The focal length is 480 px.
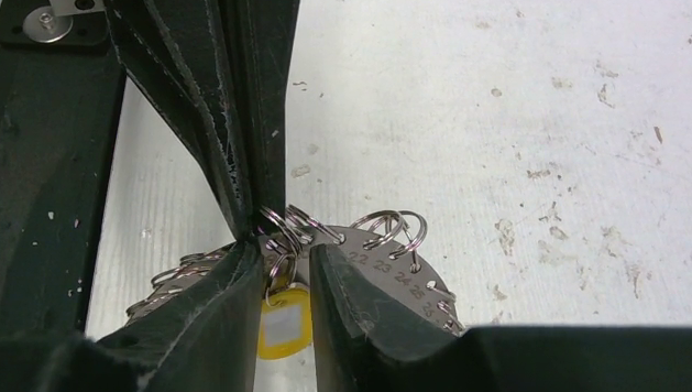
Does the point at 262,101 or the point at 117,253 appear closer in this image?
the point at 262,101

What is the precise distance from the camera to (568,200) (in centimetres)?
30.2

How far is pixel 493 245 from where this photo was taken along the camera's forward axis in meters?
0.28

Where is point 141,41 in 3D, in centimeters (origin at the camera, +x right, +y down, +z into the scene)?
(-6.1, -4.6, 13.7)

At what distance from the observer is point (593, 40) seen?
36.4 cm

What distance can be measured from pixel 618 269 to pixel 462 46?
17.1 centimetres

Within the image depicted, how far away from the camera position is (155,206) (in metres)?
0.26

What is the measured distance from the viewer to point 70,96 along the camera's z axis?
272 mm

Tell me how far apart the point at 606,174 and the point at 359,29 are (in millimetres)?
185

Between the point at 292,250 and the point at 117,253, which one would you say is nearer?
the point at 292,250

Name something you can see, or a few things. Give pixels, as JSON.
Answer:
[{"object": "keyring", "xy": [387, 263]}, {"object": "yellow key", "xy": [284, 323]}]

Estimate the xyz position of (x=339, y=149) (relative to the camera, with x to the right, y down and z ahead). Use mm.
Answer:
(-5, -28, 290)

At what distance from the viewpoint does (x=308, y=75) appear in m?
0.31

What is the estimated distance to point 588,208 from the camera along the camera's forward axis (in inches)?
11.90

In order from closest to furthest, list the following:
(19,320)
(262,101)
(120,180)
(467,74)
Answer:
(262,101) → (19,320) → (120,180) → (467,74)

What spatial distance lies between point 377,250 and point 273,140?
6.1 centimetres

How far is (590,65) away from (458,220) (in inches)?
6.49

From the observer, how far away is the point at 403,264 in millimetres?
173
